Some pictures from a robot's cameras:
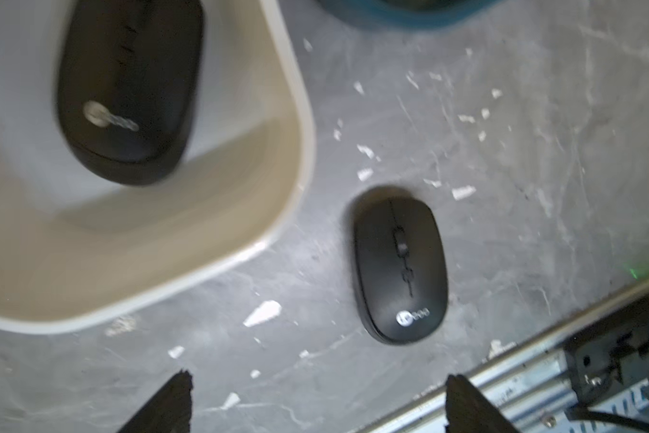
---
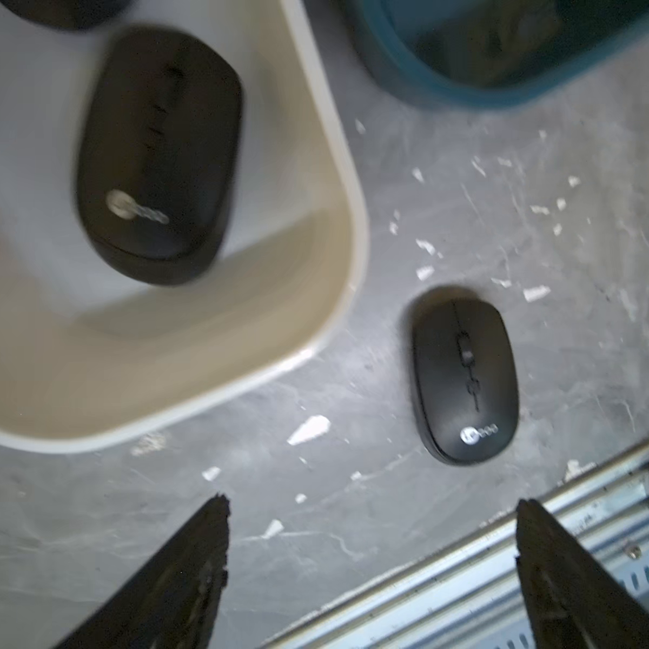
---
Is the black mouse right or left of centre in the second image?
Left.
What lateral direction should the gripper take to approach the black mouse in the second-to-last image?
Left.
